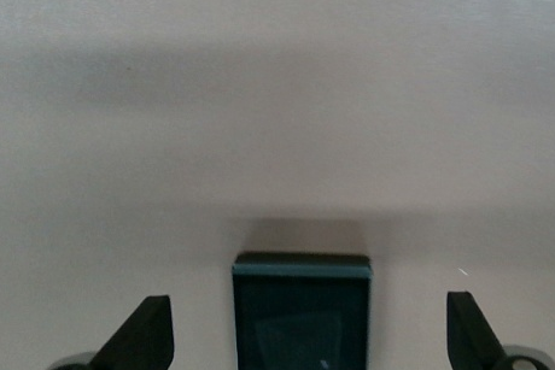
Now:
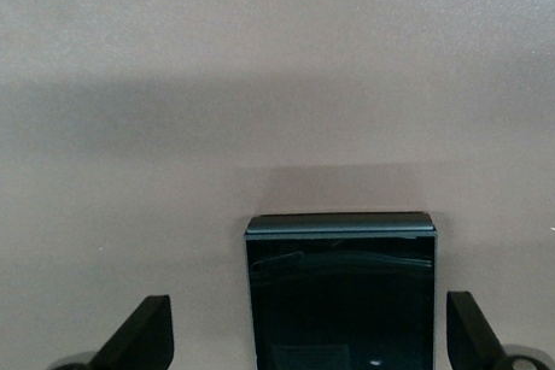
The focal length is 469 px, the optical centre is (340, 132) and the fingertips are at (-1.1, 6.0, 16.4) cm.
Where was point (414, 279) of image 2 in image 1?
[354, 306]
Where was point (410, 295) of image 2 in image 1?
[352, 317]
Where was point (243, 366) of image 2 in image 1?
[227, 360]
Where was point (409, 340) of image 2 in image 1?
[349, 348]
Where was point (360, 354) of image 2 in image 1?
[313, 357]
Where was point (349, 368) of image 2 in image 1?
[305, 366]
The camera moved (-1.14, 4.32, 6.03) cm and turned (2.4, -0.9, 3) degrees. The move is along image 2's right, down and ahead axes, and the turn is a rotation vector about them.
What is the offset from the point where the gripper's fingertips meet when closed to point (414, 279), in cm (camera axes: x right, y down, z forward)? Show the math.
Match in image 1: (354, 306)
Lens distortion: small
With the camera's turn undone = (354, 306) rotated by (-2.4, 0.9, -3) degrees = (371, 328)
Disparity in y = 328 - 279 = 49 px
Pixels from centre = 328 - 132 = 196 px
Depth = (focal length · move down - pixels from centre · move ahead) / disparity = (469 · 4.32 - 196 · 6.03) / 49 = (2026.08 - 1181.88) / 49 = 844.2 / 49 = 17.2 cm
Right of the camera = (x - centre x) · depth / focal length = (414 - 340) · 17.2 / 469 = 2.7 cm
Down from the camera = (y - centre y) · depth / focal length = (279 - 132) · 17.2 / 469 = 5.4 cm
From the fingertips = (right, down, depth) - fingertips = (2.7, 5.4, 17.2) - (-1.1, 6.0, 16.4) = (3.8, -0.6, 0.8) cm
Would closing now pinch that exact spot? maybe
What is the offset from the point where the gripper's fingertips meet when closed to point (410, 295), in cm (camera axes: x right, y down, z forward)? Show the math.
Match in image 1: (352, 317)
Lens distortion: small
With the camera's turn undone = (352, 317) rotated by (-2.4, 0.9, -3) degrees = (370, 339)
Disparity in y = 339 - 295 = 44 px
Pixels from centre = 339 - 132 = 207 px
Depth = (focal length · move down - pixels from centre · move ahead) / disparity = (469 · 4.32 - 207 · 6.03) / 44 = (2026.08 - 1248.21) / 44 = 777.87 / 44 = 17.7 cm
Right of the camera = (x - centre x) · depth / focal length = (410 - 340) · 17.7 / 469 = 2.6 cm
Down from the camera = (y - centre y) · depth / focal length = (295 - 132) · 17.7 / 469 = 6.2 cm
From the fingertips = (right, down, depth) - fingertips = (2.6, 6.2, 17.7) - (-1.1, 6.0, 16.4) = (3.7, 0.2, 1.3) cm
Would closing now pinch that exact spot? maybe
